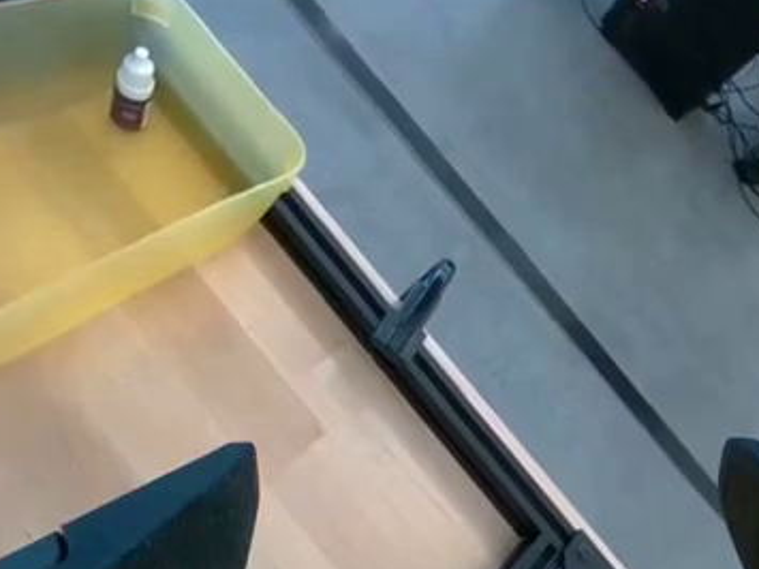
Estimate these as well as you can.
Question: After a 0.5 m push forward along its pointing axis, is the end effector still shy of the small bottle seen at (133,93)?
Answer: no

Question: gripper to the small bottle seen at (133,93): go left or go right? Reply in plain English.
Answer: The lateral correction needed for the small bottle seen at (133,93) is to the left.

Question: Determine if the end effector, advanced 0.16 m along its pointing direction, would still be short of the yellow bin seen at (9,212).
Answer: yes

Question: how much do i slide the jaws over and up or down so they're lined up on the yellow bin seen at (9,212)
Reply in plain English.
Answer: Getting the TCP in line with the yellow bin seen at (9,212) takes 0.213 m to the left and 0.006 m up.

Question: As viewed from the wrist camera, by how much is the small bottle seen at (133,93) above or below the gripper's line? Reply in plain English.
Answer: In the gripper frame, the vertical correction needed to align with the small bottle seen at (133,93) is 0.059 m up.

